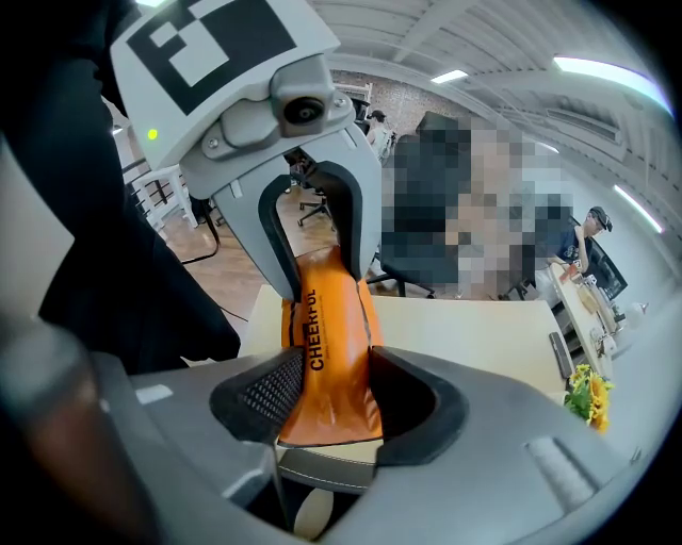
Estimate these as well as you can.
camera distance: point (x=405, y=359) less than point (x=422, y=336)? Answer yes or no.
yes
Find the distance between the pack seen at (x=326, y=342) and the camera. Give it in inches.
4 inches
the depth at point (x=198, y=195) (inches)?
3 inches
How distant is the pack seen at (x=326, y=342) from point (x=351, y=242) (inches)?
3 inches
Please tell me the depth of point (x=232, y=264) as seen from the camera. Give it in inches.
51 inches
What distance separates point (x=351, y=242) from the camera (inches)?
4 inches
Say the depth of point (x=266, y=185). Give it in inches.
3 inches
